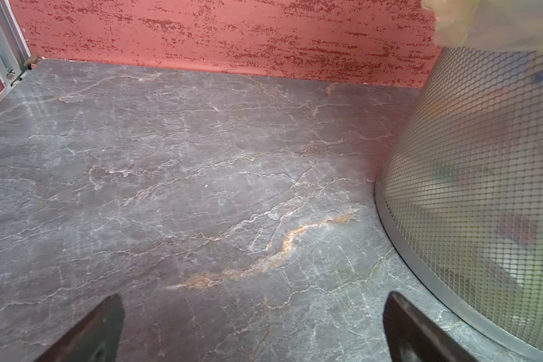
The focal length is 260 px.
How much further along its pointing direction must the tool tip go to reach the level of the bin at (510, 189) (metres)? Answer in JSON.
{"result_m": 0.066}

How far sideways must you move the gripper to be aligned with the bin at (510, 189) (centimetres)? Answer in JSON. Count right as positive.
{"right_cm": 15.1}

